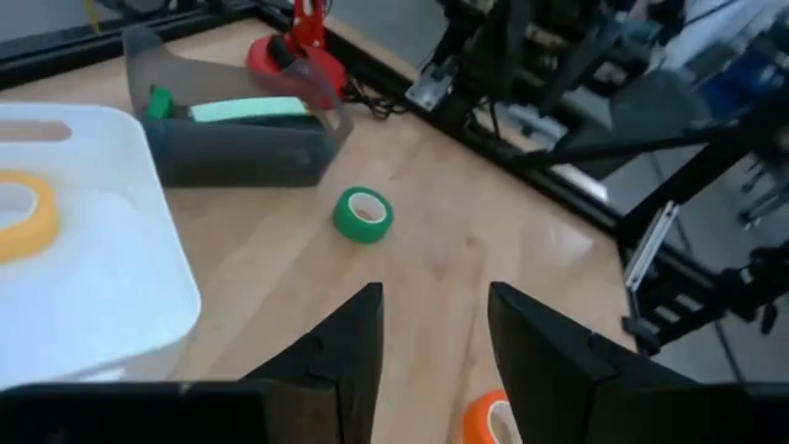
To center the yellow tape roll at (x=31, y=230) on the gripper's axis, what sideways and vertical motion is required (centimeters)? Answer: Left 25.6 centimeters and down 3.7 centimeters
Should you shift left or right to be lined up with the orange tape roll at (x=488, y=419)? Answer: Right
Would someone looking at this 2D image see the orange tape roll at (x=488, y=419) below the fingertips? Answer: Yep
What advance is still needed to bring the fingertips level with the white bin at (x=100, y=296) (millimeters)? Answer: Approx. 147 millimeters
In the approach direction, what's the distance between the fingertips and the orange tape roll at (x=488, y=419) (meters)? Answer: Approx. 0.154 meters
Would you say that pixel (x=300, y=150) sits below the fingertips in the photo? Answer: Nope
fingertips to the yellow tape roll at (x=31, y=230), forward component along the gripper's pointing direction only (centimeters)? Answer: Approx. 15.0 centimeters
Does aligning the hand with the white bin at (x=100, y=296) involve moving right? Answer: Nope
